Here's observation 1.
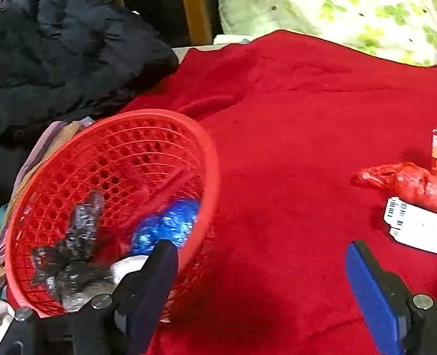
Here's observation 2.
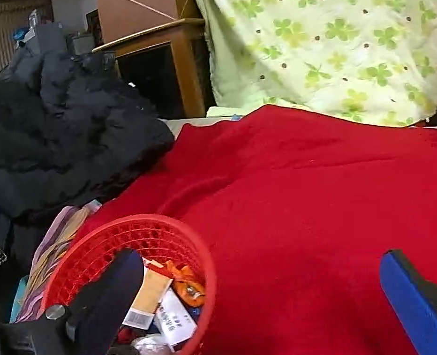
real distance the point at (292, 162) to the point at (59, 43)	448 cm
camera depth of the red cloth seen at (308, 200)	56 cm
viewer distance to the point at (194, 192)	66 cm
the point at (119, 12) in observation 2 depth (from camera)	99 cm
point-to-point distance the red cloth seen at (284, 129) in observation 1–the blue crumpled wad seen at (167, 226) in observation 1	30 cm
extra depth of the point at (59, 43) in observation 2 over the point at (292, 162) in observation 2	294 cm
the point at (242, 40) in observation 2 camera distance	98 cm
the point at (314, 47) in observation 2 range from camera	97 cm
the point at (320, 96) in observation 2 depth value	93 cm
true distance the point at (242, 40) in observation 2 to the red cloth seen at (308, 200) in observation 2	70 cm
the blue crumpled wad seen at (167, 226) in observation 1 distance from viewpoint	28 cm
